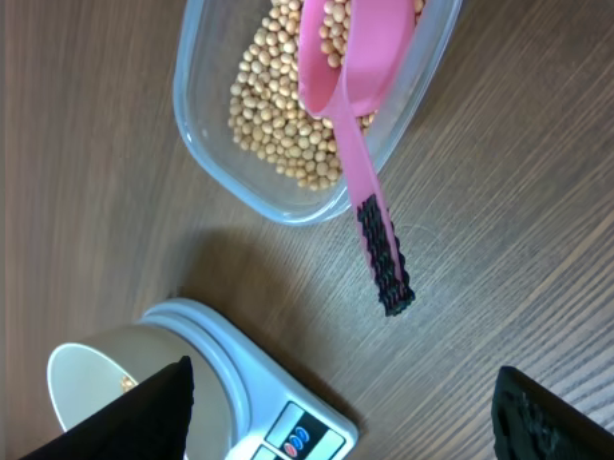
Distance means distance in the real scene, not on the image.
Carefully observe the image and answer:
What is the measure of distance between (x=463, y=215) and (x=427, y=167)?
0.114ft

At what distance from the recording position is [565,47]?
0.627 feet

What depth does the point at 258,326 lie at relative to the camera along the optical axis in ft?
1.218

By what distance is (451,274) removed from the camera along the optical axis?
26.0 cm

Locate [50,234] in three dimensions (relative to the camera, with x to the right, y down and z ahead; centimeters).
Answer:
(-29.0, 0.5, 51.6)

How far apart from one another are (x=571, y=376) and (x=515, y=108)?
0.512 feet

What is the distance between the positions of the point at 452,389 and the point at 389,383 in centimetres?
4.7

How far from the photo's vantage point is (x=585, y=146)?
0.653ft

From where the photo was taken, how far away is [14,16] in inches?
16.51

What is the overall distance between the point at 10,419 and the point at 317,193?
34.38 inches

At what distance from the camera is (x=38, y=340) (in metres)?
0.634

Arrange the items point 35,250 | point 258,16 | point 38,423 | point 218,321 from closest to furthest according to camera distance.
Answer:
point 258,16 < point 218,321 < point 35,250 < point 38,423

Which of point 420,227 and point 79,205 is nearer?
point 420,227

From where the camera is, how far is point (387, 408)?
12.69 inches

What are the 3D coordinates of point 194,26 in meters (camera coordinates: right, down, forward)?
(-0.054, -0.100, 0.216)

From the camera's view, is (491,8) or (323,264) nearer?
(491,8)

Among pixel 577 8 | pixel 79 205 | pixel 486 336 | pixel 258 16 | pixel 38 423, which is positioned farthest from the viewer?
pixel 38 423

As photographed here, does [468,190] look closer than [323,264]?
Yes

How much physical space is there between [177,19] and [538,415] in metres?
0.330

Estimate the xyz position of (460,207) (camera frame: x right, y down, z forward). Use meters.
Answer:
(0.089, -0.013, 0.243)

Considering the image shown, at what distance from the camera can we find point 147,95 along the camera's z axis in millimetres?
356

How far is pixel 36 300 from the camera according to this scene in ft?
1.944

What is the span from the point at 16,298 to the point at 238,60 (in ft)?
1.832
